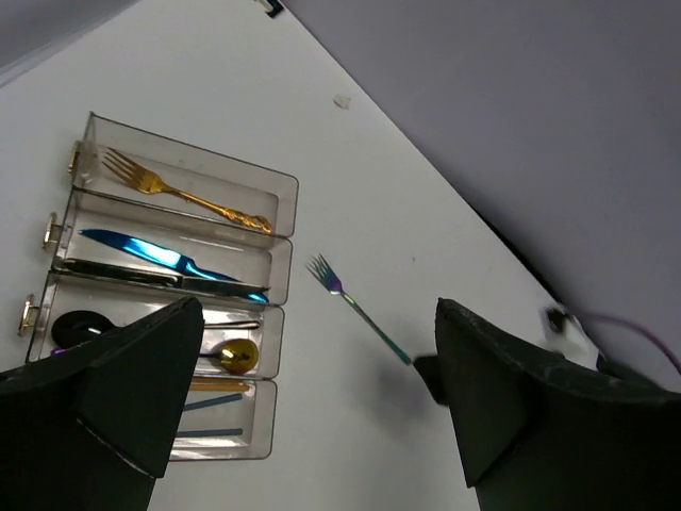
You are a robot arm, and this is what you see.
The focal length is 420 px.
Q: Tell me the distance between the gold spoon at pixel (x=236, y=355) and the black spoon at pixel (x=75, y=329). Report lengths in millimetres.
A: 164 millimetres.
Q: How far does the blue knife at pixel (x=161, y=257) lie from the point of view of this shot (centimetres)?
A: 46.5 centimetres.
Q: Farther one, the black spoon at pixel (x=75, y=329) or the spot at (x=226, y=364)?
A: The spot at (x=226, y=364).
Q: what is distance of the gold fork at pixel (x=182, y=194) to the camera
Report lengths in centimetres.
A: 49.0 centimetres.
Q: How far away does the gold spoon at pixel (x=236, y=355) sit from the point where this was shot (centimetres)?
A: 47.5 centimetres.
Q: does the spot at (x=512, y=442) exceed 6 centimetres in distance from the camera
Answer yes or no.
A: Yes.
